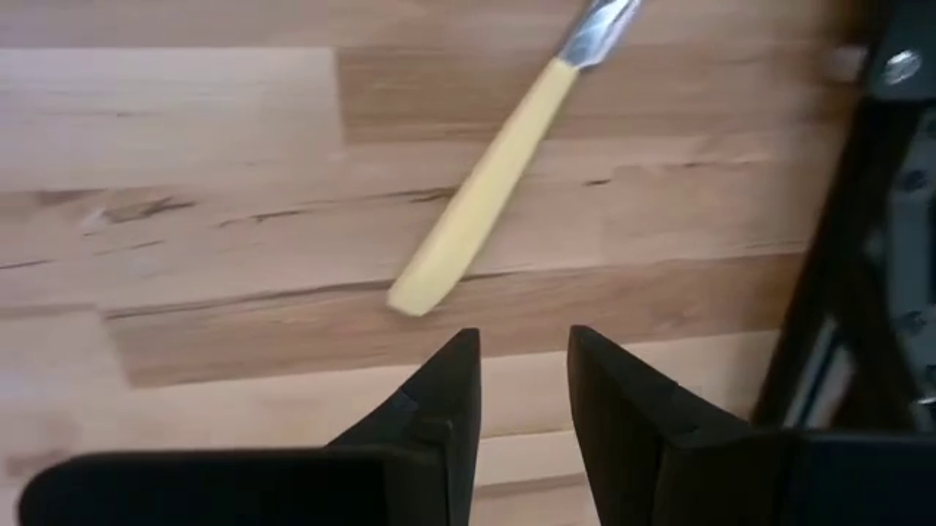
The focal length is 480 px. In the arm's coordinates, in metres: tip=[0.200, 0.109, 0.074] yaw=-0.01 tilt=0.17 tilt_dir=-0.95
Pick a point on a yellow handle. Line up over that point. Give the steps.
Yellow handle: at (483, 196)
Where the gripper would land: (482, 213)
Gap right in the image ≈ 0.001 m
Gap up in the image ≈ 0.006 m
Image right, in the arm's axes = (cos(yaw), sin(yaw)) = (cos(-0.01), sin(-0.01)) = (1.000, -0.010)
Image up, in the arm's axes = (-sin(yaw), cos(yaw)) = (0.010, 1.000)
Move = gap right × image right + gap up × image up = 0.001 × (1.000, -0.010) + 0.006 × (0.010, 1.000) = (0.001, 0.006) m
New position = tip + move = (0.200, 0.109) + (0.001, 0.006) = (0.201, 0.115) m
Distance to move = √(0.001² + 0.006²) = 0.006 m
Lined up to begin with (within 0.02 m)? 0.006 < 0.02, so yes
